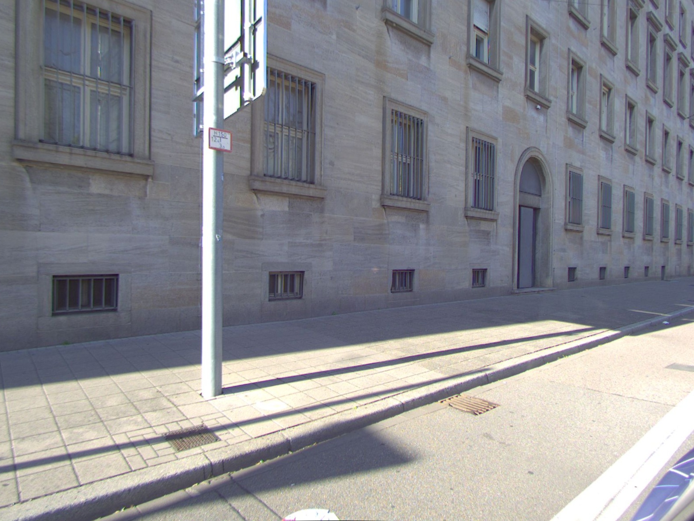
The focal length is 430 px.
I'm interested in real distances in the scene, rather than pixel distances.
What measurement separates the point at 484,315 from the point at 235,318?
5282mm

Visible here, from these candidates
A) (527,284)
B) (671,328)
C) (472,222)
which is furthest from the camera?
(527,284)

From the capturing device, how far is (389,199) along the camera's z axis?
32.3ft

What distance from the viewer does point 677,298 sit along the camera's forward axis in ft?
47.9

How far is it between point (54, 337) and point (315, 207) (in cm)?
481

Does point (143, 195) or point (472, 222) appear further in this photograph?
point (472, 222)

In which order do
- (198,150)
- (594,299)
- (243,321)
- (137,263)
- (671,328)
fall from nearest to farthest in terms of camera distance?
(137,263), (198,150), (243,321), (671,328), (594,299)

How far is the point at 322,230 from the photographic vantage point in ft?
28.5

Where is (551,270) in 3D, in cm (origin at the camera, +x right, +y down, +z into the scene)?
(733, 35, 1563)

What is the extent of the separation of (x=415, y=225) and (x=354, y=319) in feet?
10.9

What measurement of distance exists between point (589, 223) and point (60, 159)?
1837 cm

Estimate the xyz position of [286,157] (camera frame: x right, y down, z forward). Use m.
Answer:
(-1.20, -1.94, 8.42)

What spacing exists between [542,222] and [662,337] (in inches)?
315

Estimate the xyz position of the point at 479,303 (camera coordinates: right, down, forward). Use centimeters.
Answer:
(340, 106, 1117)

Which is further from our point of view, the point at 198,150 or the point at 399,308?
the point at 399,308

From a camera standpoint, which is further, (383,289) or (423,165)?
(423,165)

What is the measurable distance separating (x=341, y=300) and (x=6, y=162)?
19.5 ft

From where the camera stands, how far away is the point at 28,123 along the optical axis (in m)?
5.42

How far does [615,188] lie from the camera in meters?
19.8

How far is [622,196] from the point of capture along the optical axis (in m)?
20.5

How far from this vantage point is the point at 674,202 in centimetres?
2667

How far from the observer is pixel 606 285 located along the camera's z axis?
706 inches

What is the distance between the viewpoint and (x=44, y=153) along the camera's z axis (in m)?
5.50
